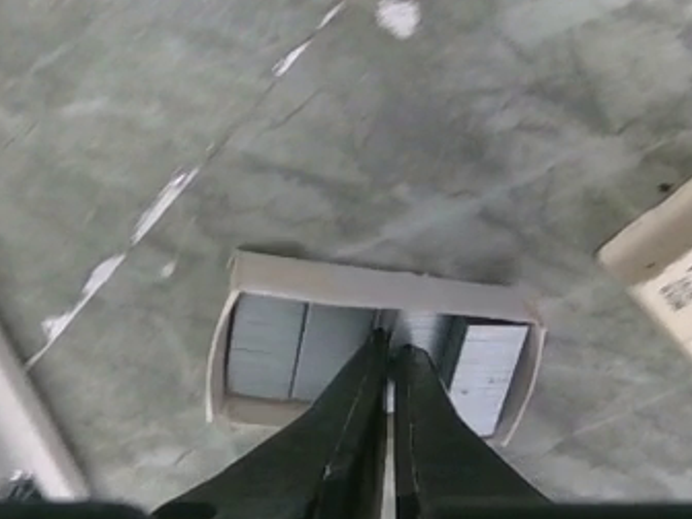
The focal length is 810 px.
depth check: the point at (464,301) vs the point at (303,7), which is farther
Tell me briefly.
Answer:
Farther: the point at (464,301)
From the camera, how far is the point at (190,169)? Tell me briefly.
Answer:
0.14 m.
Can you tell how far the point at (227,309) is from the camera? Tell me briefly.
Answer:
0.15 m from the camera.
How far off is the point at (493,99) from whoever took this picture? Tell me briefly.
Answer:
It's about 0.14 m away.
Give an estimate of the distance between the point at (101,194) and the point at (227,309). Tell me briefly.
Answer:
Around 0.03 m, point to point.
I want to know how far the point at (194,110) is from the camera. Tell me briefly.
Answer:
0.14 m from the camera.
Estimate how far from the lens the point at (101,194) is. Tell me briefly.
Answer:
The camera is 0.14 m from the point at (101,194).
